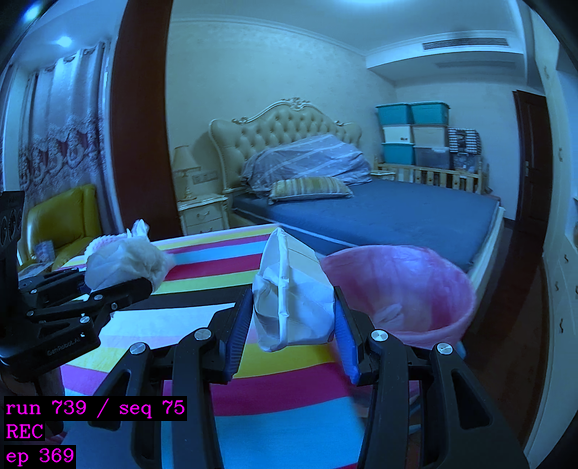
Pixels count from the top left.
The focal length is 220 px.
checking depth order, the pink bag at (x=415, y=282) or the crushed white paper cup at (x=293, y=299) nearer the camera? That's the crushed white paper cup.
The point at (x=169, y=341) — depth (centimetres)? Depth: 22.5 centimetres.
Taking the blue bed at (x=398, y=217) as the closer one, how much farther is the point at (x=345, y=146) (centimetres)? 108.1 centimetres, approximately.
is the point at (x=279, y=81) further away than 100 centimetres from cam Yes
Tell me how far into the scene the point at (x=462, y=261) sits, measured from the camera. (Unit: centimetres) 59.4 centimetres or so.
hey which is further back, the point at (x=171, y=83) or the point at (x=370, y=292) The point at (x=171, y=83) is the farther one.
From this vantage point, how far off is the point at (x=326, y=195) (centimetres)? About 144.7 centimetres.
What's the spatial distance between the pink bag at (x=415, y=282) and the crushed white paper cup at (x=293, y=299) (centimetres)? They're about 32.2 centimetres apart.
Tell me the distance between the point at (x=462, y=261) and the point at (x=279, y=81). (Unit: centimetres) Best guess: 256.3 centimetres.
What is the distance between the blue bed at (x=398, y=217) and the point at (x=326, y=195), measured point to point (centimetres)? Best guess: 56.5 centimetres.
